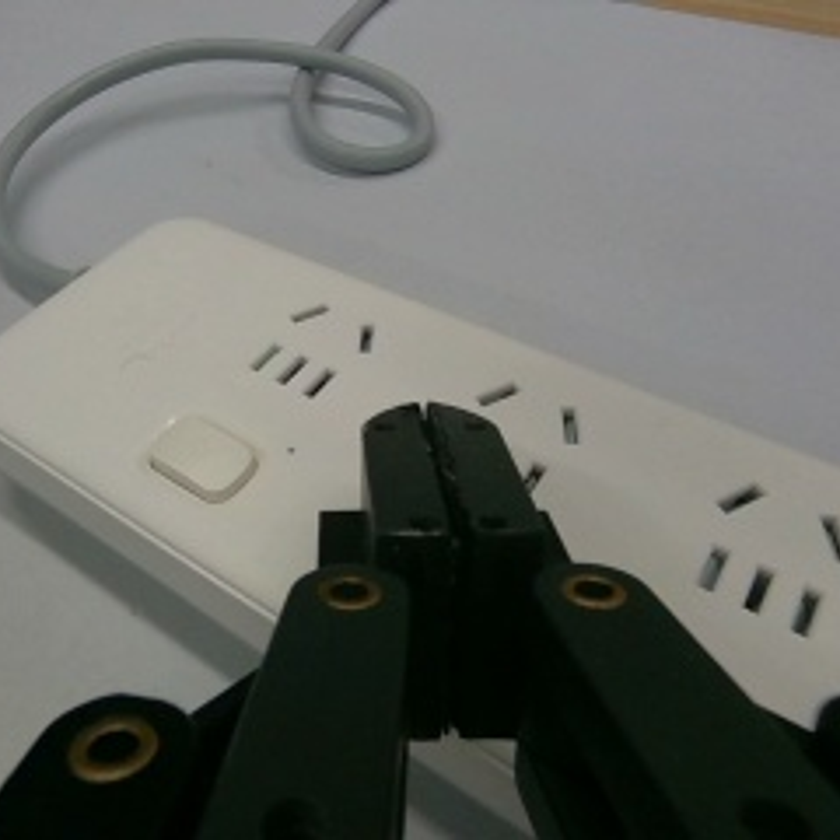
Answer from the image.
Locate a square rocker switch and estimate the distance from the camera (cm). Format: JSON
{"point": [204, 460], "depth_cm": 12.6}
